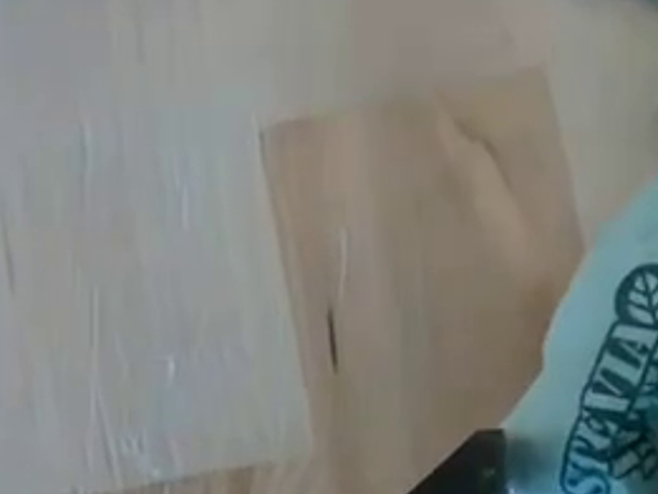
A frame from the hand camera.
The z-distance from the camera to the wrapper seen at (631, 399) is 9.3 cm.
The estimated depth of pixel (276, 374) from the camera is 12.2 cm.
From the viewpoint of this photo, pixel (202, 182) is 12.8 cm away.
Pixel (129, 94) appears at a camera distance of 13.3 cm.
